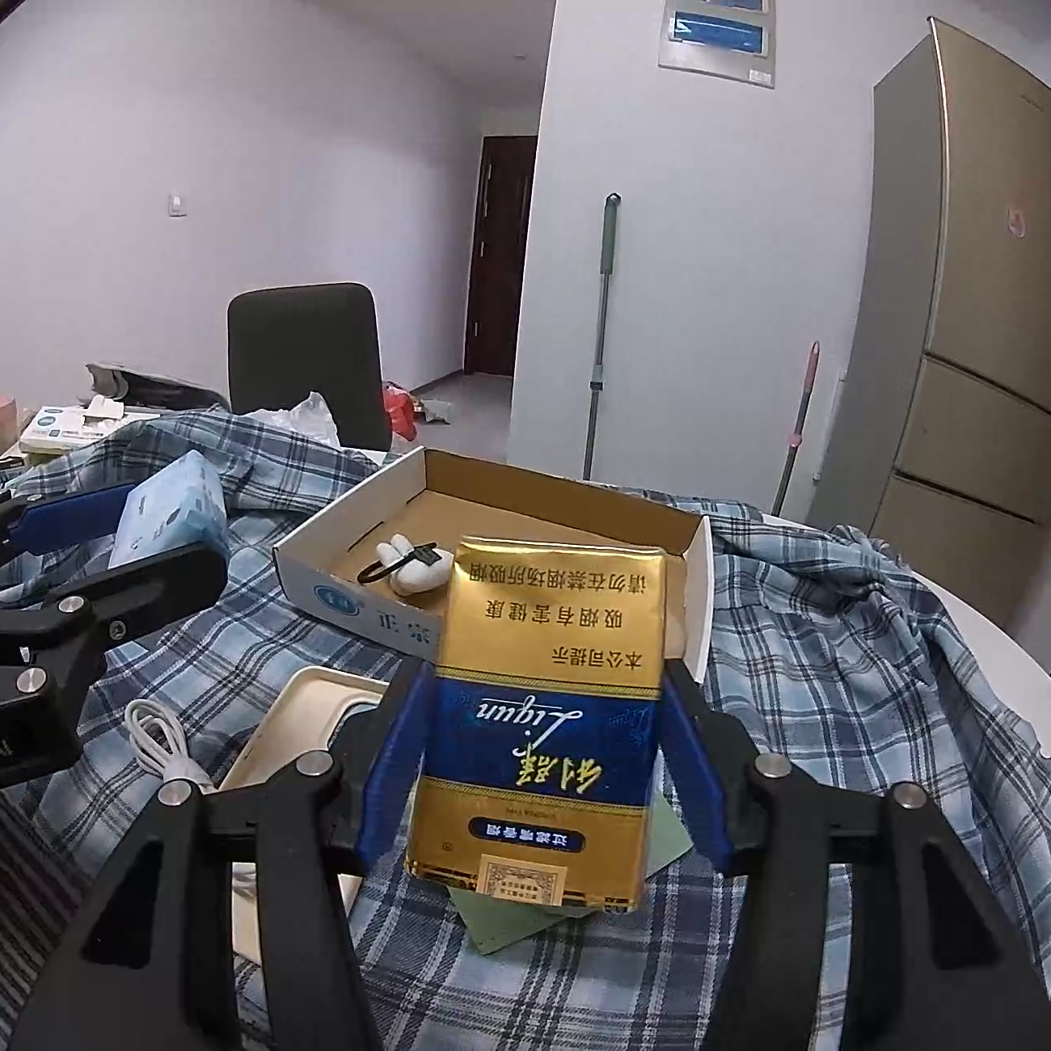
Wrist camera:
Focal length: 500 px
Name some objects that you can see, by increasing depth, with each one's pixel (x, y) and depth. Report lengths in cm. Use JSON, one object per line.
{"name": "green paper", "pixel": [491, 924], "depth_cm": 13.8}
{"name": "white coiled cable", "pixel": [158, 740], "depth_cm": 17.6}
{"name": "beige plastic tray", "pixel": [307, 713], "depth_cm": 21.3}
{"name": "white cardboard box", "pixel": [439, 497], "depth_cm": 41.7}
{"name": "white plastic bag", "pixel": [312, 418], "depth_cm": 48.6}
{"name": "black chair", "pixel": [286, 344], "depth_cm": 93.6}

